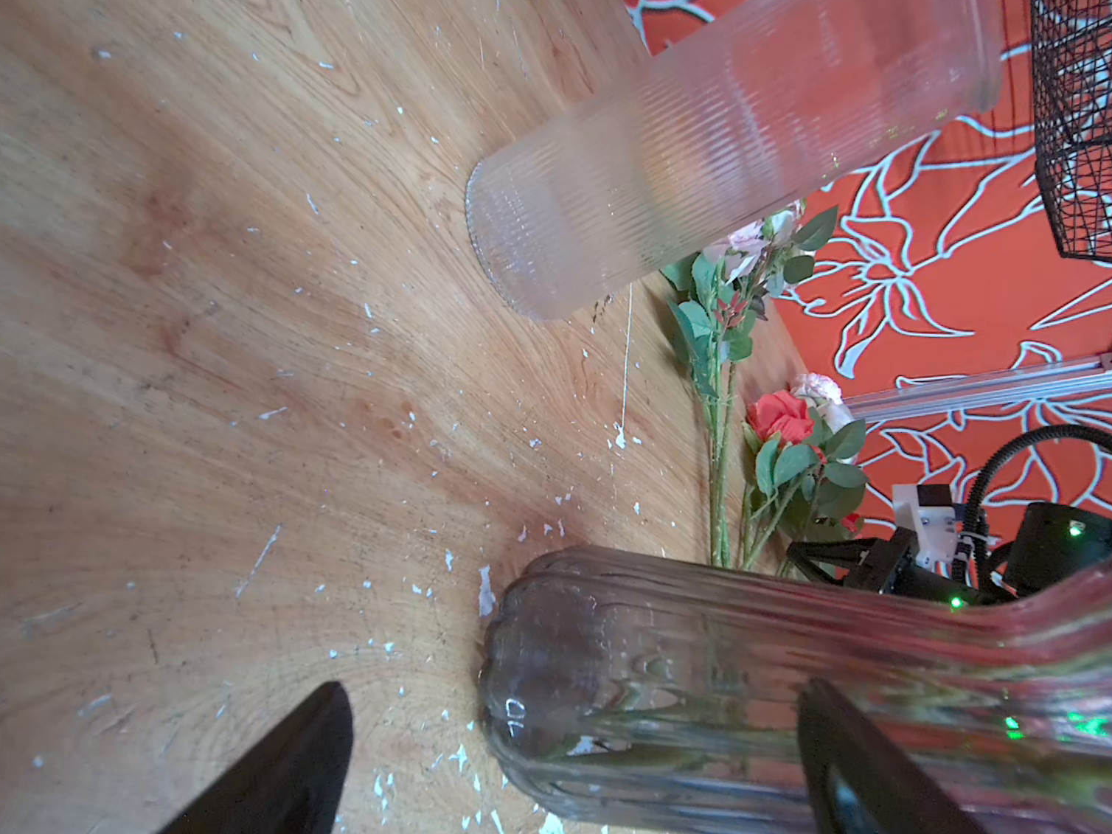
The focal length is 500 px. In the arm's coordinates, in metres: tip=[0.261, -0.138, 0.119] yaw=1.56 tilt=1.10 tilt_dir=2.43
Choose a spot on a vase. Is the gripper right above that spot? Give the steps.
Vase: at (1073, 704)
Going straight down, the gripper lands at: (298, 658)
Offset right in the image ≈ 0.084 m
Offset up in the image ≈ -0.004 m
Image right, in the arm's axes = (cos(yaw), sin(yaw)) = (cos(1.56), sin(1.56)) = (0.011, 1.000)
Image up, in the arm's axes = (-sin(yaw), cos(yaw)) = (-1.000, 0.011)
Move = offset right * image right + offset up * image up = 0.084 * (0.011, 1.000) + (-0.004) * (-1.000, 0.011) = (0.005, 0.084) m
New position = tip + move = (0.261, -0.138) + (0.005, 0.084) = (0.266, -0.054) m
Length of the move = sqrt(0.005^2 + 0.084^2) = 0.084 m
Lined up (within 0.02 m)? 0.084 >= 0.02, so no
